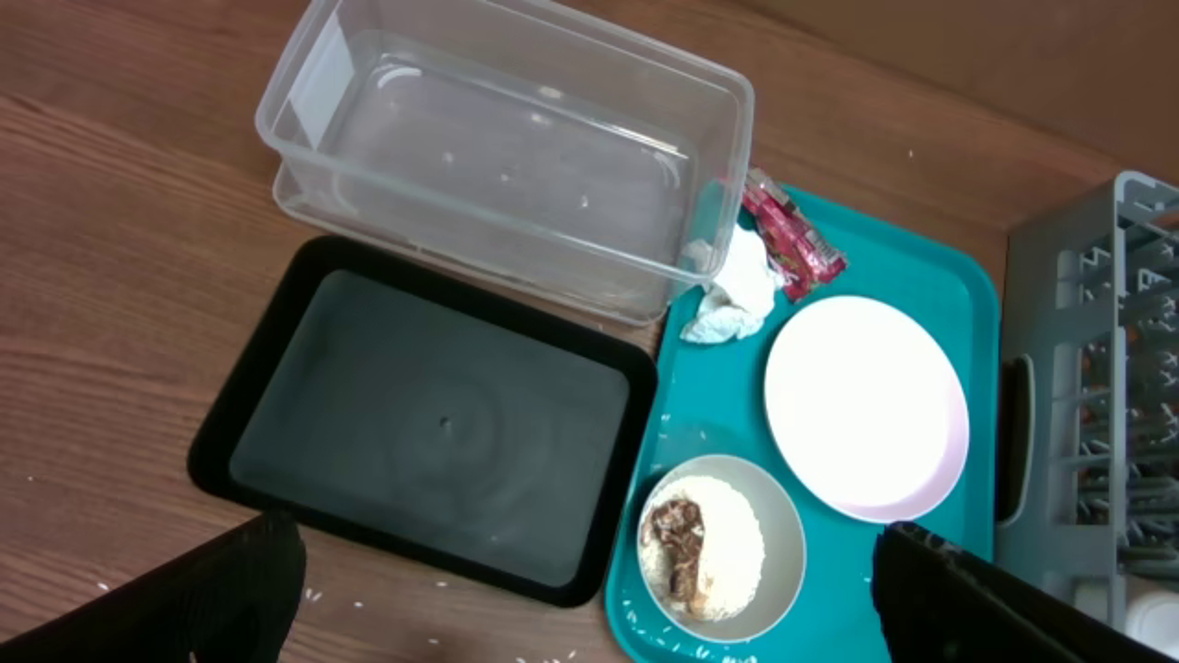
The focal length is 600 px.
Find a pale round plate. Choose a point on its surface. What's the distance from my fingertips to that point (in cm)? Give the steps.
Where the fingertips would meet: pixel (585, 545), depth ≈ 9.5 cm
Pale round plate: pixel (866, 398), depth ≈ 50.7 cm
Ahead = object depth - fingertip depth = 50.7 - 9.5 = 41.2 cm
Right of the fingertips ≈ 23.5 cm
Down from the fingertips ≈ 2.2 cm
Total distance = sqrt(ahead^2 + right^2 + down^2) = sqrt(41.2^2 + 23.5^2 + 2.2^2) = 47.5 cm
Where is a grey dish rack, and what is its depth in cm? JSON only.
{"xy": [1087, 507], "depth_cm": 43.0}
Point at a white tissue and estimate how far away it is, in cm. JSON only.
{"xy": [747, 284], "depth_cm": 47.9}
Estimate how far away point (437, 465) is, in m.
0.421
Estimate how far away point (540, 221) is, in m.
0.493
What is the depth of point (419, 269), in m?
0.455
